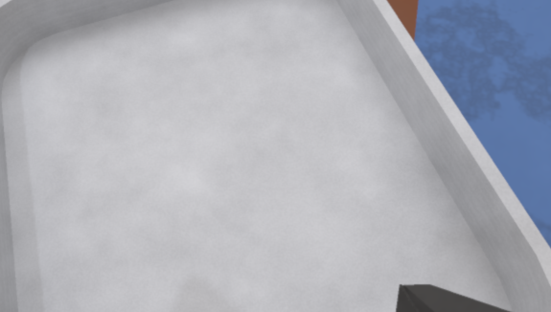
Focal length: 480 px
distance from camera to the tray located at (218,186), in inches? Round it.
9 inches
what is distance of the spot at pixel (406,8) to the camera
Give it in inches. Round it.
11 inches
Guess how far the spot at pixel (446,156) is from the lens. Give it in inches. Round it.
8 inches
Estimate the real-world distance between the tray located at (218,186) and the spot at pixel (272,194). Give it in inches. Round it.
1 inch
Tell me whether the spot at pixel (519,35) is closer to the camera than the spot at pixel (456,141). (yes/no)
No
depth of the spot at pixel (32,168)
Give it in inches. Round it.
9 inches
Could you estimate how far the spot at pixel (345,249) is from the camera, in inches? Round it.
8 inches
